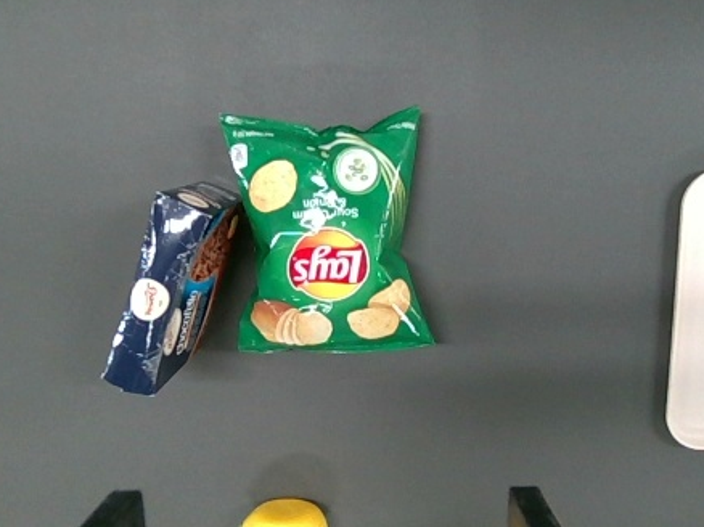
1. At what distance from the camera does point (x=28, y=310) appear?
564 millimeters.
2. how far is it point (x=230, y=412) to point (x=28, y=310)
203 millimeters.
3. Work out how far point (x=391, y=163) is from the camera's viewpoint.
486 millimeters.
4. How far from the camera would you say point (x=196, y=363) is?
580 millimeters.
